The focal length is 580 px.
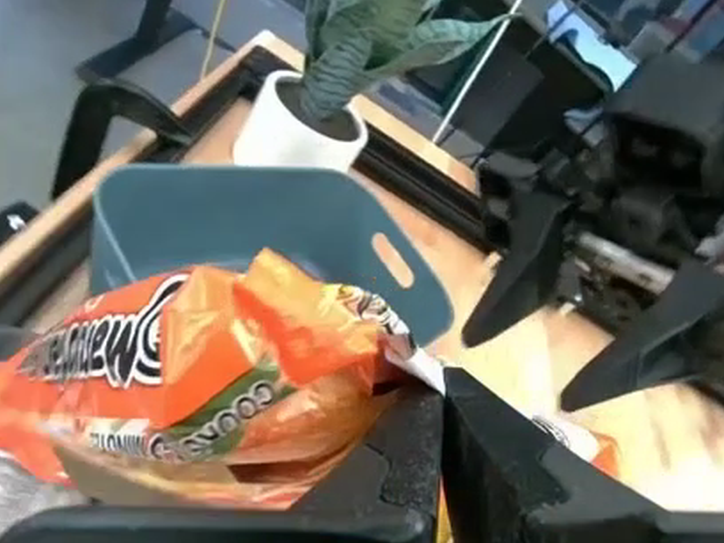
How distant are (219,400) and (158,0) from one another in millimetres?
2447

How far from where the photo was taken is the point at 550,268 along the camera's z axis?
28.9 cm

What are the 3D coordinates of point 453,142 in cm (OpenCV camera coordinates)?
(18.5, -25.9, 116.4)

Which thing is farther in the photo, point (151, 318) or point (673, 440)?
point (673, 440)

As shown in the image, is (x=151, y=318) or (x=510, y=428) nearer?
(x=510, y=428)

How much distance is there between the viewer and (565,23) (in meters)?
1.041

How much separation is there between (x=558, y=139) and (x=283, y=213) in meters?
0.824

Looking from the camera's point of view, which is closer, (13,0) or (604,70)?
(604,70)

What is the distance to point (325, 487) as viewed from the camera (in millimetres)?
62

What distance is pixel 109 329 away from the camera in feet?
0.411

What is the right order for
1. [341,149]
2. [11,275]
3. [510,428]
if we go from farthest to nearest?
[341,149], [11,275], [510,428]

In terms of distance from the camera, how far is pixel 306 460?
0.105 metres

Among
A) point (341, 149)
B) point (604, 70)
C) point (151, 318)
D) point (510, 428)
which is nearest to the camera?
point (510, 428)

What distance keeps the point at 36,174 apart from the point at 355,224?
1395 mm

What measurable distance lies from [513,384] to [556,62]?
0.727 metres

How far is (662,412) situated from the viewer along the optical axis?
2.054ft

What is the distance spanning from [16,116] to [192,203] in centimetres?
157.5

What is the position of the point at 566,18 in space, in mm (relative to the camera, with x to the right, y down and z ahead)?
(377, -464, 1053)

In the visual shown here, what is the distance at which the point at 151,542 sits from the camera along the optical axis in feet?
0.116

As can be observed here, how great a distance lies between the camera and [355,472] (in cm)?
6.5

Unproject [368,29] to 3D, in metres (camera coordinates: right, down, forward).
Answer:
(0.005, -0.170, 0.409)

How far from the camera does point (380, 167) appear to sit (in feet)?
2.022

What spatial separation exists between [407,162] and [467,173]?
145 millimetres
